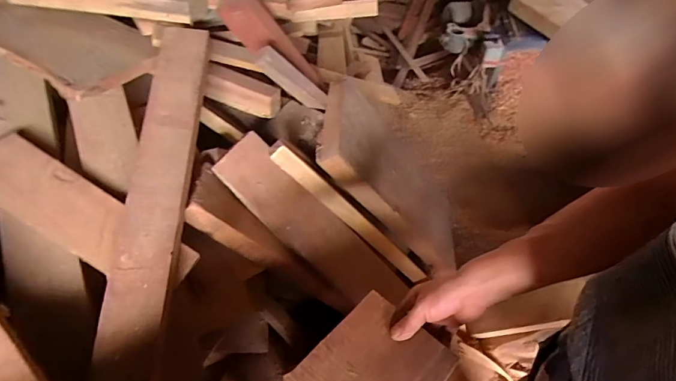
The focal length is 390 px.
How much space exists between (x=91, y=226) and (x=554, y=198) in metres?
1.581

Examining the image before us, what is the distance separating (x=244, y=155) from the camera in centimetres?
94.7

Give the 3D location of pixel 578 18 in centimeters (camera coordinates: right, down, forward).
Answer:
(86.1, -61.6, 141.4)

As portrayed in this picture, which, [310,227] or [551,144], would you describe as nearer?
[310,227]

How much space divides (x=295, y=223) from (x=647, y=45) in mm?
1539

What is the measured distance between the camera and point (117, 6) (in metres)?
1.032

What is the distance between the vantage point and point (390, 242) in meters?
1.171

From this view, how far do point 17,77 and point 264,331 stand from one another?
0.908 m

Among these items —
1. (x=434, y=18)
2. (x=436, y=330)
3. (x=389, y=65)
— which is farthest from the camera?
(x=434, y=18)

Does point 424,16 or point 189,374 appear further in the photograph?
point 424,16

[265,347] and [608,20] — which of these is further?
[608,20]

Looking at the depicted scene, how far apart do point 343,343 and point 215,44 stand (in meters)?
0.998

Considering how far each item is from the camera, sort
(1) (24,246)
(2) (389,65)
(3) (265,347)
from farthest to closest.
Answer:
(2) (389,65) > (3) (265,347) > (1) (24,246)

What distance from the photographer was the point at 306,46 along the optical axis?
1.675 metres

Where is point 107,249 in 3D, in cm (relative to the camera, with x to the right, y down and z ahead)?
(-45.5, 11.5, 77.8)

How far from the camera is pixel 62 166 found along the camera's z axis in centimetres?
84.9

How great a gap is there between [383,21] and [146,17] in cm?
180.3

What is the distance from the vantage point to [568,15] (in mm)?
1398

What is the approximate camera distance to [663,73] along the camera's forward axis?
155.0 cm

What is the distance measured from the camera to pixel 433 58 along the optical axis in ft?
7.417

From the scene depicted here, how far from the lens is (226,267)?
915 mm

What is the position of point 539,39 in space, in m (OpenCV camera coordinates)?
(0.773, -0.579, 1.515)

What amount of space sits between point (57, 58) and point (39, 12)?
119 millimetres
